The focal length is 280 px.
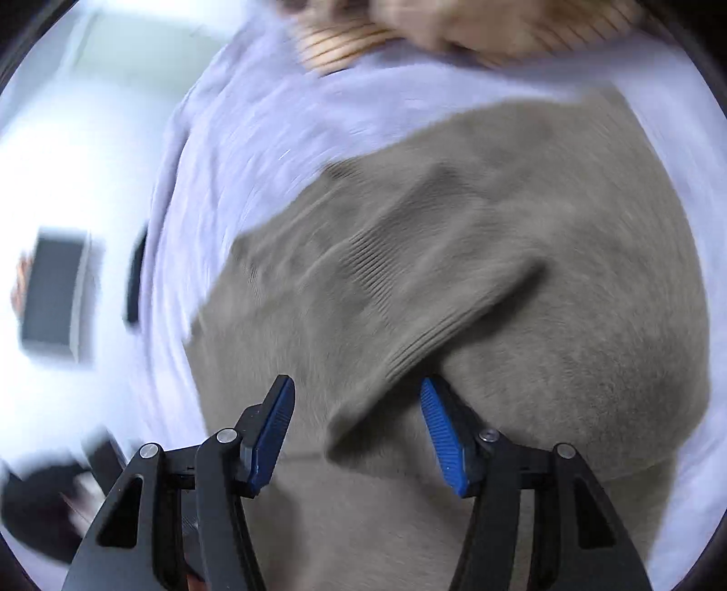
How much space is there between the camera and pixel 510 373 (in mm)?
106

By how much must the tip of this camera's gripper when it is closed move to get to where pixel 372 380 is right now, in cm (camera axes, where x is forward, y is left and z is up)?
(0.8, -0.7, 0.1)

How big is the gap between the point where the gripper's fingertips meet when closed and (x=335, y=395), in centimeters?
3.8

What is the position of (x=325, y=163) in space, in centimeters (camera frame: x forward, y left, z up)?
(20.1, 2.6, 11.6)

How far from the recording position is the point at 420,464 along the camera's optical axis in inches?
4.93

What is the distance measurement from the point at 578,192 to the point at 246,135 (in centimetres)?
41.3

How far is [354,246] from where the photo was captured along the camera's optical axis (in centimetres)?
15.9

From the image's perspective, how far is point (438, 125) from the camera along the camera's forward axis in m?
0.14

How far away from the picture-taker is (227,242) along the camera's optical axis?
29.4 cm

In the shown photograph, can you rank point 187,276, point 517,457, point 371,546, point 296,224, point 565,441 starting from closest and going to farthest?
1. point 517,457
2. point 565,441
3. point 371,546
4. point 296,224
5. point 187,276

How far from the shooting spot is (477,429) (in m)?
0.08

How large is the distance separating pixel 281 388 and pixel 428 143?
15.6 centimetres

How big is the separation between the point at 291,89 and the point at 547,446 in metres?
0.43

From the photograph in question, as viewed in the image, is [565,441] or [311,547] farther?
[311,547]

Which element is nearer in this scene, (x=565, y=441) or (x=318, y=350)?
(x=565, y=441)

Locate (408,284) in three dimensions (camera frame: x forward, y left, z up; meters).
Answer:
(0.137, -0.025, 0.013)

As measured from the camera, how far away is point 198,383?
0.30 m

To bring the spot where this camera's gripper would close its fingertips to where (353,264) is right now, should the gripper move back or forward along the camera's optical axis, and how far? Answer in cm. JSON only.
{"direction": "forward", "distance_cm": 2.9}

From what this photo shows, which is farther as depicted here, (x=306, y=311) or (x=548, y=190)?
(x=306, y=311)

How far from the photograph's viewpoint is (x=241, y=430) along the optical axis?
0.262 ft

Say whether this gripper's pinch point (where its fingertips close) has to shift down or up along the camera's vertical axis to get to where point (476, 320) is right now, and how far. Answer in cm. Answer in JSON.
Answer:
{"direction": "up", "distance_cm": 3.2}

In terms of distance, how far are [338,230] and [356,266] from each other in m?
0.04

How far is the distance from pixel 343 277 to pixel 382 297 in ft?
0.10

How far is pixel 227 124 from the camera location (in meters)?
0.39

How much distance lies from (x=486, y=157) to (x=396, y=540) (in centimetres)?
22.3

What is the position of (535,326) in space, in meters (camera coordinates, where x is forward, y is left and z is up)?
(0.102, -0.076, -0.007)

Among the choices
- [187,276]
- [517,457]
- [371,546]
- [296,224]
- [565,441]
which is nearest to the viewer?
[517,457]
